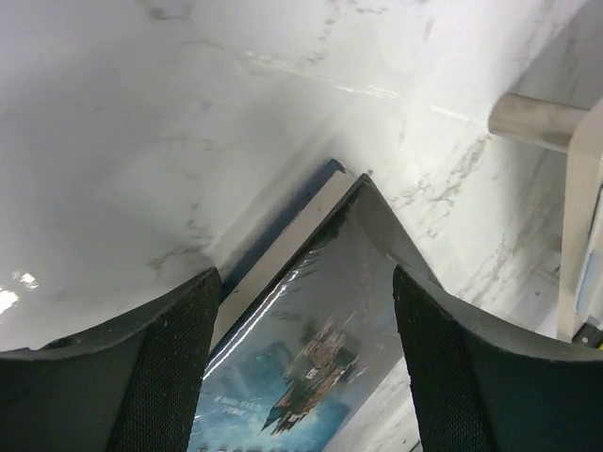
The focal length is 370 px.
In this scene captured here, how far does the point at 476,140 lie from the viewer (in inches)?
8.69

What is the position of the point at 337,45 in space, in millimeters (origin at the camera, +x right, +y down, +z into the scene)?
(12, -67, 136)

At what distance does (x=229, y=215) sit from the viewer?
14.2 centimetres

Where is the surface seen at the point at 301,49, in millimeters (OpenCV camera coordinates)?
(-2, -62, 128)

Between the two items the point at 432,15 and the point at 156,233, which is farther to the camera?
the point at 432,15

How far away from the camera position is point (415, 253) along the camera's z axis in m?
0.186

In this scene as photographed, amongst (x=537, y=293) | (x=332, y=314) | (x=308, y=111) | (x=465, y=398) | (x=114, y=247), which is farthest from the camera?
(x=537, y=293)

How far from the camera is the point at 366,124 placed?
162 mm

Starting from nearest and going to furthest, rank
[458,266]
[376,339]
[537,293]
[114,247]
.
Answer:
[114,247]
[376,339]
[458,266]
[537,293]

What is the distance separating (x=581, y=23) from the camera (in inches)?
9.07

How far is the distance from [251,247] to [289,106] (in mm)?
59

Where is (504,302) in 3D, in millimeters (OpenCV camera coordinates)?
(215, 82, 399)

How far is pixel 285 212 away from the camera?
158 millimetres

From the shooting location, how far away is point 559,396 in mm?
52

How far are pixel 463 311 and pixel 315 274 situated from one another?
68 millimetres

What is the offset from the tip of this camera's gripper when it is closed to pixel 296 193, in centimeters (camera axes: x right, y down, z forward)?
(-0.3, -3.3, 0.7)

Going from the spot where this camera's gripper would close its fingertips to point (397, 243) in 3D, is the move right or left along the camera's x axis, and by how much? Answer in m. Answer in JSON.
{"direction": "right", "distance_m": 0.044}

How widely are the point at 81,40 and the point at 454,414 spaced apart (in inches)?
5.12

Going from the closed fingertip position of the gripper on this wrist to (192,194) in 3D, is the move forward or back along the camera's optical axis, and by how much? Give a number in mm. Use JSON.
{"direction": "back", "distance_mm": 20}

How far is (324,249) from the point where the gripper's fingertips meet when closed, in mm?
13

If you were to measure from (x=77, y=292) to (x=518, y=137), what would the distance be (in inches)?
9.16

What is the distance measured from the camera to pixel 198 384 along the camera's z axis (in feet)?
0.408

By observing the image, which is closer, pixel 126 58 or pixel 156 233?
pixel 126 58

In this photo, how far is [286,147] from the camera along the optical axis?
143 mm

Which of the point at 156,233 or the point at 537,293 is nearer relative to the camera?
the point at 156,233

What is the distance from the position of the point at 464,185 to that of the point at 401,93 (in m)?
0.097

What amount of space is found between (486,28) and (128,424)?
0.215 metres
